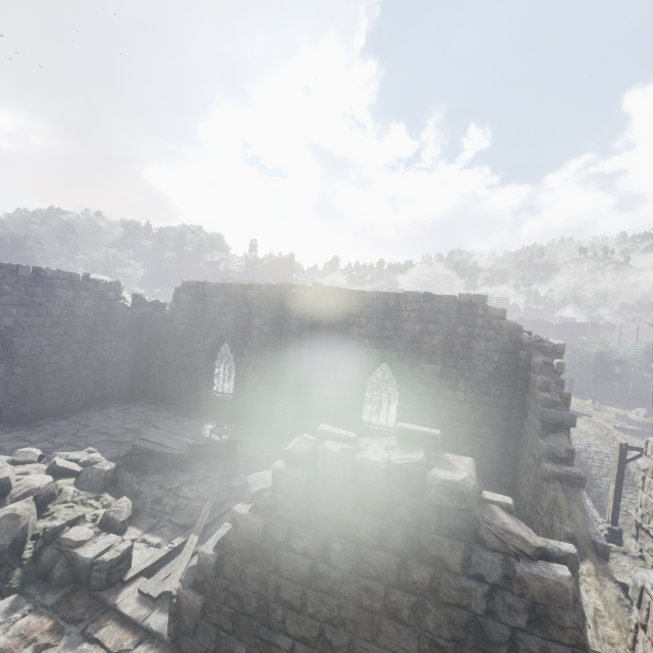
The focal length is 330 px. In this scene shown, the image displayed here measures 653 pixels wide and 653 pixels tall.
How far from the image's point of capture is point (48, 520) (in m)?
7.58

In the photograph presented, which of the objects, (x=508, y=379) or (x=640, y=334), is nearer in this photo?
(x=508, y=379)

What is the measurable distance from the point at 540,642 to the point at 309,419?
1197 centimetres

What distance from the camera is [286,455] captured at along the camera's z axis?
4.70m

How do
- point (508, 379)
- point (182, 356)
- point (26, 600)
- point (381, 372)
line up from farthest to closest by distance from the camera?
point (381, 372), point (182, 356), point (508, 379), point (26, 600)

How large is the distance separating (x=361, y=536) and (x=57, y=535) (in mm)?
6863

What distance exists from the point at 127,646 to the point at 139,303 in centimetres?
1640

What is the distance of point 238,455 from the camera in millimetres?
11812

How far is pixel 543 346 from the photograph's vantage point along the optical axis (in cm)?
1158

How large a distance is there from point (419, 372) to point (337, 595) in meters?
9.70

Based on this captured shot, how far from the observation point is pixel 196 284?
1719 centimetres

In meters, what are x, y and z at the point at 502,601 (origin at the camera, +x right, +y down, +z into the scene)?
(2.01, 3.14, 3.73)

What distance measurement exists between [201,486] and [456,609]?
8.57 m

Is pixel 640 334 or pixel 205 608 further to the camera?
pixel 640 334

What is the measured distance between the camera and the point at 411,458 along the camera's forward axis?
162 inches

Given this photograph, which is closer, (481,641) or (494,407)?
(481,641)

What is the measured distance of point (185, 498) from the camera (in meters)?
9.56

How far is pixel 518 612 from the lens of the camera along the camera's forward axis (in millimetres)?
3678

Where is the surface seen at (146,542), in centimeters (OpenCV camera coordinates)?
(-427, 511, 773)

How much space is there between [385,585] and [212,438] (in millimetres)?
10363

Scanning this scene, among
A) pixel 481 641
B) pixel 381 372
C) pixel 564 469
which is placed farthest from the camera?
pixel 381 372

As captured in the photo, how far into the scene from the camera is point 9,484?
25.7ft

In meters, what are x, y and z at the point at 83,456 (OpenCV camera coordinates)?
(-7.74, 4.14, 10.38)
